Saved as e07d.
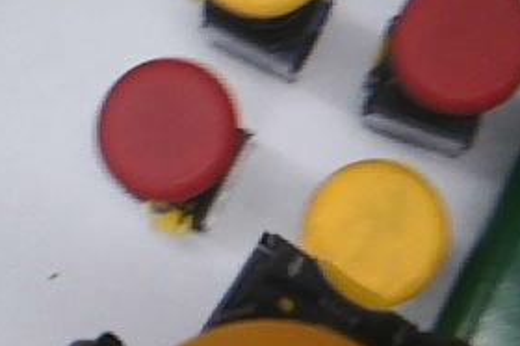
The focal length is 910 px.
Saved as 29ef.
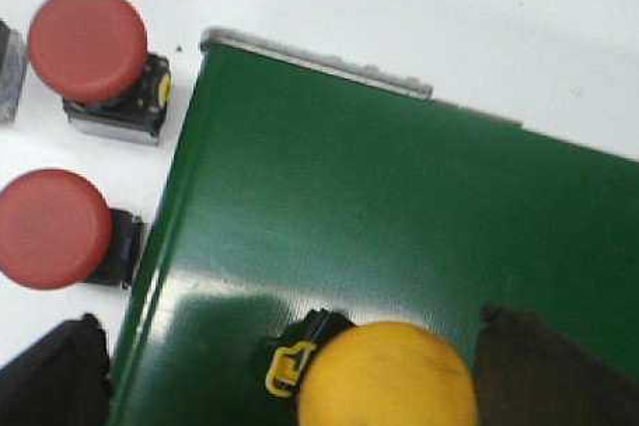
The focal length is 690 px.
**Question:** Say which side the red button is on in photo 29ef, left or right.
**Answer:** left

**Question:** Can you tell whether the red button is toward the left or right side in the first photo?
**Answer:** left

